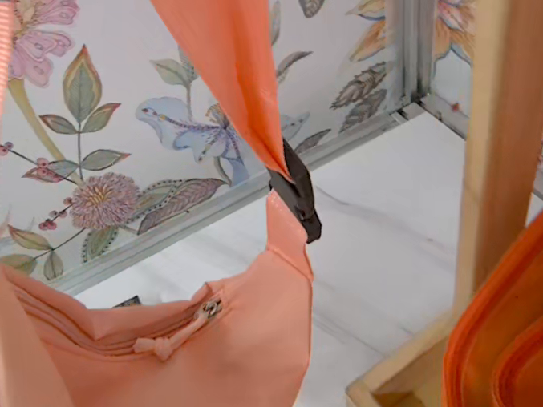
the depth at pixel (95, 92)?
56.9 cm
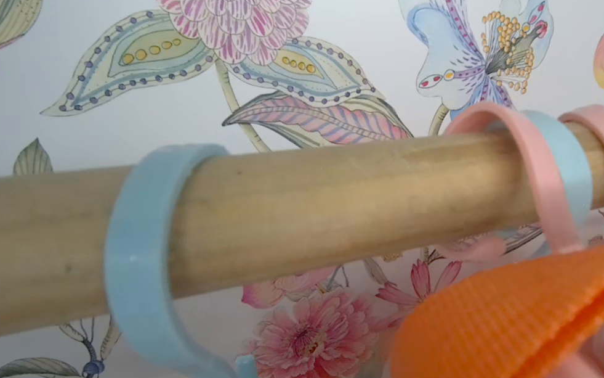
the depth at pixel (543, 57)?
31.1 cm
